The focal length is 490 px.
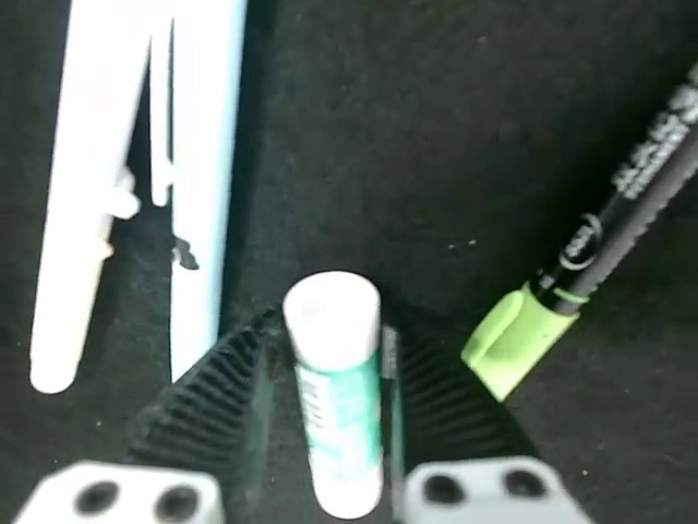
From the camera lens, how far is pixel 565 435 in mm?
145

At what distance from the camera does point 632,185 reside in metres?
0.092

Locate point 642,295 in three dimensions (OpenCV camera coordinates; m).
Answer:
(0.069, 0.009, 0.113)

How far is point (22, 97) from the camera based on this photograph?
0.104 meters

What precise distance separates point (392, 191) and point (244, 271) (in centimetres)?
4.3

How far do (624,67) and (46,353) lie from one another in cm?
15.1

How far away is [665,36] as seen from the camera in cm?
8.3

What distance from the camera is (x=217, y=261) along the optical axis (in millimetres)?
116

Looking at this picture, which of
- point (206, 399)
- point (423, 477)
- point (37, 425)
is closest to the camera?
point (423, 477)

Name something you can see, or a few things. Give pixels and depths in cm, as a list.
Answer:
- green cap (513, 344): 11.3 cm
- white-and-green tube (336, 405): 12.1 cm

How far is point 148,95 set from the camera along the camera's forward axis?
0.326 feet

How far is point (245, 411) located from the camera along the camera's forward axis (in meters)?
0.095

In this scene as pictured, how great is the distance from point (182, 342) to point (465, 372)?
7.3 cm

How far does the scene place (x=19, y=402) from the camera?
0.169 meters

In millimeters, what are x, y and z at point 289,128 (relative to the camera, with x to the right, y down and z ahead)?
(-11, -26, 101)

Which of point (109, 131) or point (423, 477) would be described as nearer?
point (423, 477)

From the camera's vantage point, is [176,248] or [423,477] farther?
[176,248]

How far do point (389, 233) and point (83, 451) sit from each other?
0.149 m
